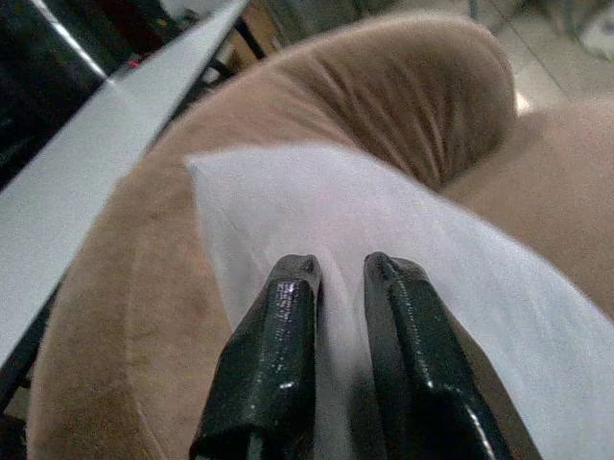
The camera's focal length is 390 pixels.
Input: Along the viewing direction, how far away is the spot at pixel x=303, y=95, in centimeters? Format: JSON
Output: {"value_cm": 54}
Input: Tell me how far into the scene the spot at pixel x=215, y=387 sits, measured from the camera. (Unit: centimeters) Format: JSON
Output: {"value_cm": 6}
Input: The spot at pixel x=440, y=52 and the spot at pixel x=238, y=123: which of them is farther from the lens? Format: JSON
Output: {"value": "spot at pixel x=440, y=52"}
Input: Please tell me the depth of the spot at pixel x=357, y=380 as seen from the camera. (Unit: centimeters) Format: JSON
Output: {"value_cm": 8}
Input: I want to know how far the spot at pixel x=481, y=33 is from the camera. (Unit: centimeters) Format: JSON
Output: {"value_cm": 57}
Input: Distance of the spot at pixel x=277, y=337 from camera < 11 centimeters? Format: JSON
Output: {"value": true}
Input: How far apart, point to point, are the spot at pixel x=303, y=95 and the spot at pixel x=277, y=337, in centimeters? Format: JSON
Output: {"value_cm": 52}
